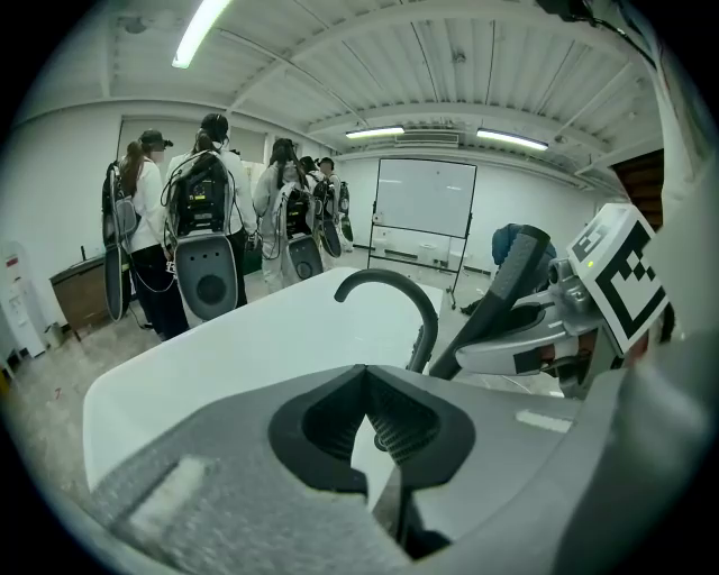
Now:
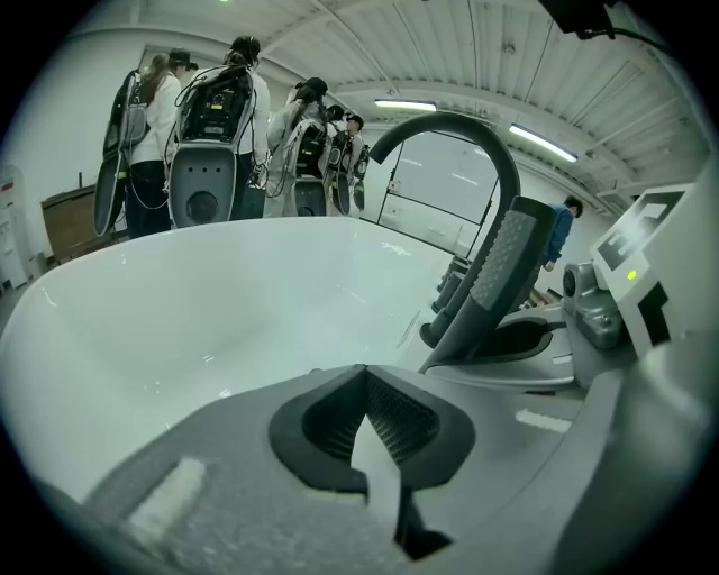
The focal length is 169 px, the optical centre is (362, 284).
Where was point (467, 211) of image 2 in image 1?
[452, 229]
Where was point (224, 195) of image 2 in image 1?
[227, 275]
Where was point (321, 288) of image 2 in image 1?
[328, 338]
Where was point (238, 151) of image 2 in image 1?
[230, 231]
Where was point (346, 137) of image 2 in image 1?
[325, 186]
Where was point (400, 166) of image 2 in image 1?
[380, 198]
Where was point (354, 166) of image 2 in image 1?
[338, 205]
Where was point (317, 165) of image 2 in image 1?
[305, 222]
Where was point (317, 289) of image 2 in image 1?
[324, 340]
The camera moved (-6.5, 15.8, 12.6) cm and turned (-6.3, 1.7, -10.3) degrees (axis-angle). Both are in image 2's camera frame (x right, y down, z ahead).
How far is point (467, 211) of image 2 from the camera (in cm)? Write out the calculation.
Match in image 1: (452, 229)
Lens distortion: too large to triangulate
Depth by eye ≈ 164.3 cm
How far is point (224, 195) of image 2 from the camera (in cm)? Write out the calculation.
Match in image 1: (227, 275)
Lens distortion: too large to triangulate
Depth by eye ≈ 62.0 cm
